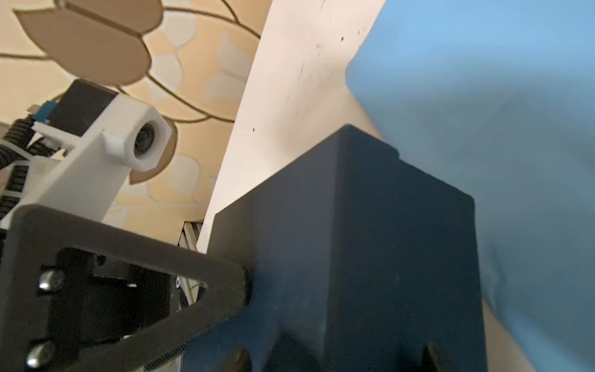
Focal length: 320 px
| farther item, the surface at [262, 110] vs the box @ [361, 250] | The surface at [262, 110]. |
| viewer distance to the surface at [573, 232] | 4 in. |
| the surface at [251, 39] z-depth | 20 in. |
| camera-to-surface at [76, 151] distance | 5 in. |
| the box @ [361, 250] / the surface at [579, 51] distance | 5 in. |
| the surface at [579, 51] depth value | 5 in. |
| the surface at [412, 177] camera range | 4 in. |
